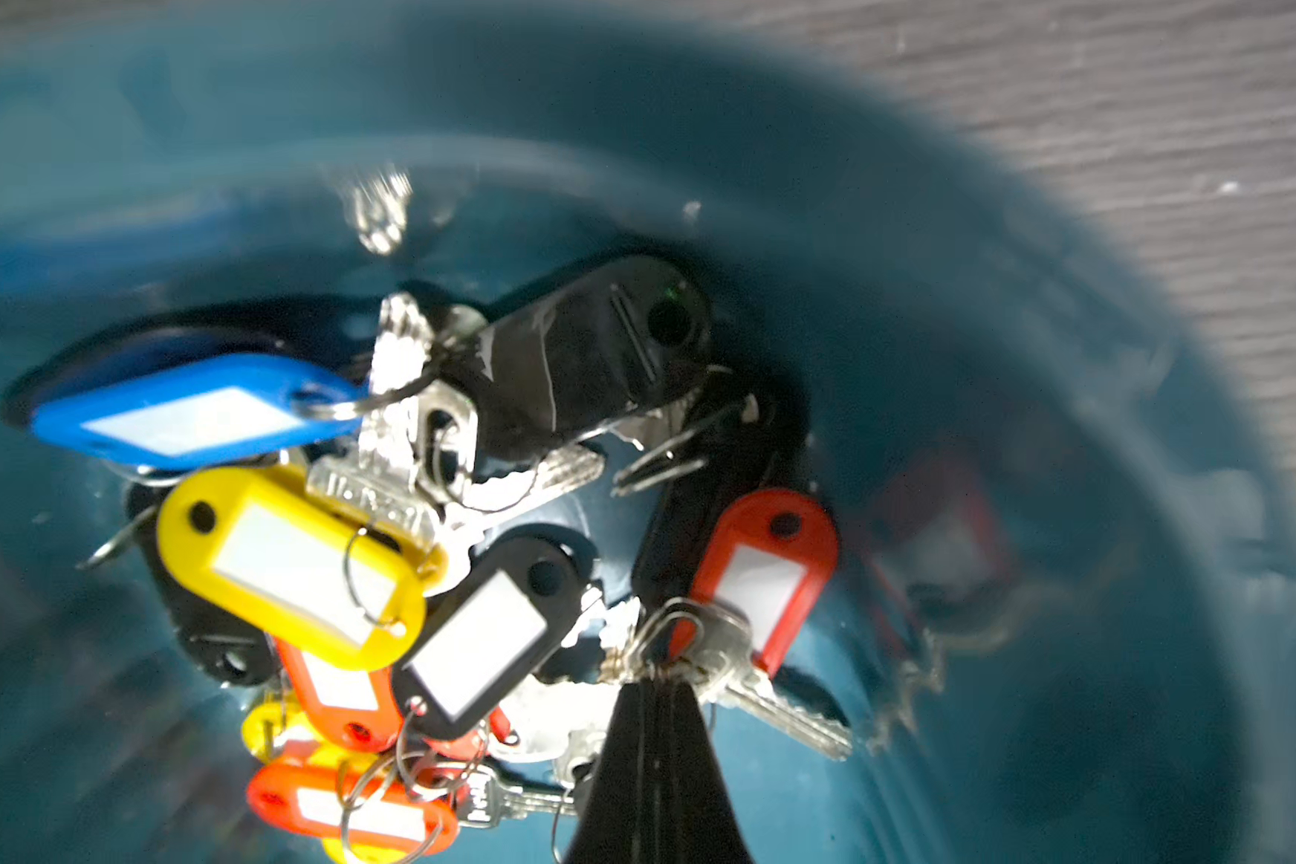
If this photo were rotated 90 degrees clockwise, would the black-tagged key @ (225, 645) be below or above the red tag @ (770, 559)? above
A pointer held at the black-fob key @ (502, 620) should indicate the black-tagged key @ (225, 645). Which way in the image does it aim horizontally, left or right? left
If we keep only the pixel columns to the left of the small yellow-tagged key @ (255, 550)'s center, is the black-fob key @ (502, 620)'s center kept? no
